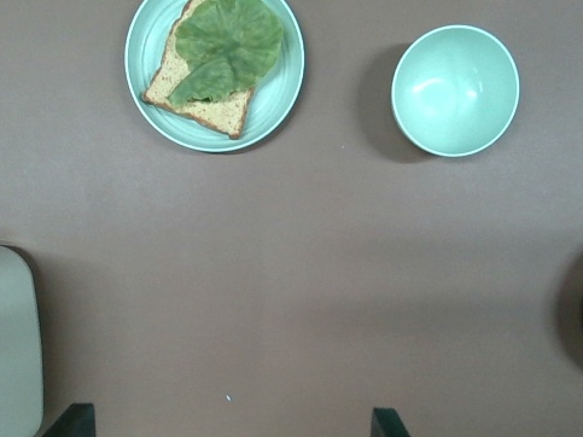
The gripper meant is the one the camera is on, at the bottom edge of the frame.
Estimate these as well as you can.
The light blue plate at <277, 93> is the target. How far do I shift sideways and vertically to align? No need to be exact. right by 25 mm, then up by 215 mm
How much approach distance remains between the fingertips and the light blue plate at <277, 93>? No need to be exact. about 388 mm
